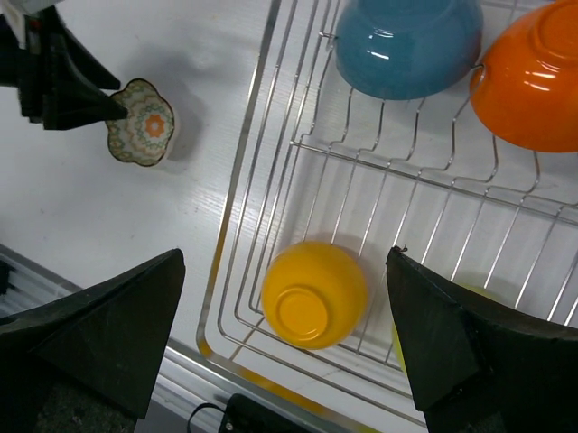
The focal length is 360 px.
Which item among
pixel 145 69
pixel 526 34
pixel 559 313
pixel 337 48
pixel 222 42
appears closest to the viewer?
pixel 526 34

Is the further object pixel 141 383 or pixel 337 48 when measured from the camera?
pixel 337 48

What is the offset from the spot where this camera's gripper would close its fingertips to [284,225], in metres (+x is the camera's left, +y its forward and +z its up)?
(0.007, 0.256, 0.006)

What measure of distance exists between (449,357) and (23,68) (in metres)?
0.389

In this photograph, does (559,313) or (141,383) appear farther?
(559,313)

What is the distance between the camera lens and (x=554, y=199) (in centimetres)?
32.0

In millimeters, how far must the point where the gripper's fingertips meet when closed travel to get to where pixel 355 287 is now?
202

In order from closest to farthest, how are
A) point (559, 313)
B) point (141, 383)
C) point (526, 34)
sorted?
point (141, 383) < point (526, 34) < point (559, 313)

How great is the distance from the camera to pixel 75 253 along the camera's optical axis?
1.680 ft

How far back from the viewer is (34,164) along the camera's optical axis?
51.5 cm

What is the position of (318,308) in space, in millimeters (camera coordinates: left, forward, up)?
(-20, 316, -83)

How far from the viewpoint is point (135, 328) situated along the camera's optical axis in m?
0.107

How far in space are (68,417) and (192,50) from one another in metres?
0.417

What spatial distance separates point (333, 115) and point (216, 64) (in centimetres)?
15.2

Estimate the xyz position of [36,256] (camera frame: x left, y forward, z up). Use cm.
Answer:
(39.8, 53.9, -6.4)

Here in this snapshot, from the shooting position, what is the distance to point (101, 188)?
0.481 m

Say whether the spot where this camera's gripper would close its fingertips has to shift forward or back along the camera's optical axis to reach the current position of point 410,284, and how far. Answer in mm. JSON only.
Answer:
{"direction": "back", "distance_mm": 32}

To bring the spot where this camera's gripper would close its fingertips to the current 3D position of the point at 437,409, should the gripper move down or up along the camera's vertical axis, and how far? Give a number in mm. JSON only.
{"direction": "down", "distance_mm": 34}

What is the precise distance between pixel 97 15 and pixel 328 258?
0.424 metres

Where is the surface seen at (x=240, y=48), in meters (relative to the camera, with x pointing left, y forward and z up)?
(0.062, 0.395, 0.186)

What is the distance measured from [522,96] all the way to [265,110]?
23.0 centimetres

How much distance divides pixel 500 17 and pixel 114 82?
411 millimetres

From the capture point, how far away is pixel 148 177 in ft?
1.494

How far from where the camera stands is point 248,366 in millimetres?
446

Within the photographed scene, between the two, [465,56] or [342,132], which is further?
[342,132]

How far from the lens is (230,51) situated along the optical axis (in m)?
0.399

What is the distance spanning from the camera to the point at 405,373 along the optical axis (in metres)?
0.372
